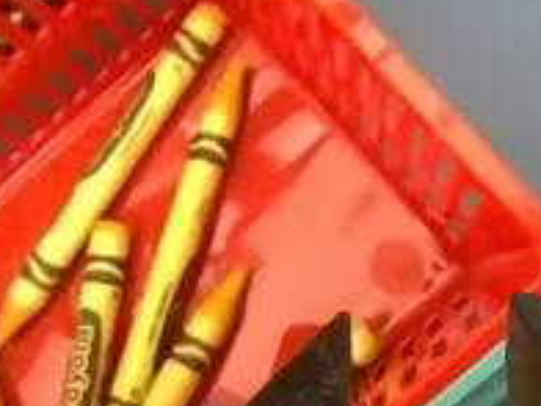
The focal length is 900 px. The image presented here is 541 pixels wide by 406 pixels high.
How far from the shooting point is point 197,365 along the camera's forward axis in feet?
0.625

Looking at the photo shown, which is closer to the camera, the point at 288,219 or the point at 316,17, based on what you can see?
the point at 316,17

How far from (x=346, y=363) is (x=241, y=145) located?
122 millimetres

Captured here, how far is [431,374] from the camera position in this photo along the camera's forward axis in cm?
13.3

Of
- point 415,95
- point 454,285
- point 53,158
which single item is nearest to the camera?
point 415,95

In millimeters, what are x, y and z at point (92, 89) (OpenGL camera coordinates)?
(-40, 26, -207)

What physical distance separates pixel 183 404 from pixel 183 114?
0.064 metres

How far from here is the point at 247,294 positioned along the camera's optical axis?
0.199m

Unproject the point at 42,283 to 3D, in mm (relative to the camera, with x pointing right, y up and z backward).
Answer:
(-50, -18, -202)

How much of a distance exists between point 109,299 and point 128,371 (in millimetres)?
16

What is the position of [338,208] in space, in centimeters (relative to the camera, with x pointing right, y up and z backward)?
(1.5, -0.1, -19.6)

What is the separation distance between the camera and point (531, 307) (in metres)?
0.099

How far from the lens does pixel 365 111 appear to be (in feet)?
0.558

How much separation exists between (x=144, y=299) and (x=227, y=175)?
33 mm

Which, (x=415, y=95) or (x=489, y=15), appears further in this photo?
(x=489, y=15)

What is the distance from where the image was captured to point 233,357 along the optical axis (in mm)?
198

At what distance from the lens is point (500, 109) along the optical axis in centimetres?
19.2

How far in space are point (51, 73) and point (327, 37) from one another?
7.0 centimetres

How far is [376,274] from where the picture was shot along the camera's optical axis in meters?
0.193

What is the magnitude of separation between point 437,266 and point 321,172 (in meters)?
0.033

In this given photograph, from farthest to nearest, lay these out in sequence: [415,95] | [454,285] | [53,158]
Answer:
1. [53,158]
2. [454,285]
3. [415,95]

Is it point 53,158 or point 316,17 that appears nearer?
point 316,17

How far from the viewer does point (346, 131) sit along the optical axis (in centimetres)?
19.5
